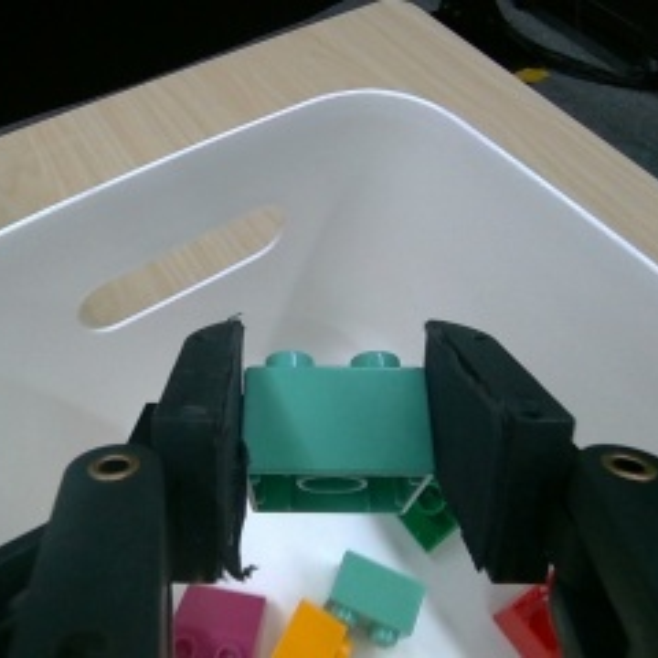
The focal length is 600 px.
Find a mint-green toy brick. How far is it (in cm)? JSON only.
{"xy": [376, 596], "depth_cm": 21.6}
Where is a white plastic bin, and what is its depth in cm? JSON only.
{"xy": [429, 234], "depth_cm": 22.3}
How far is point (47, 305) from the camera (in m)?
0.19
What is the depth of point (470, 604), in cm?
24.3
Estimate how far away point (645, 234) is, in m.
0.36
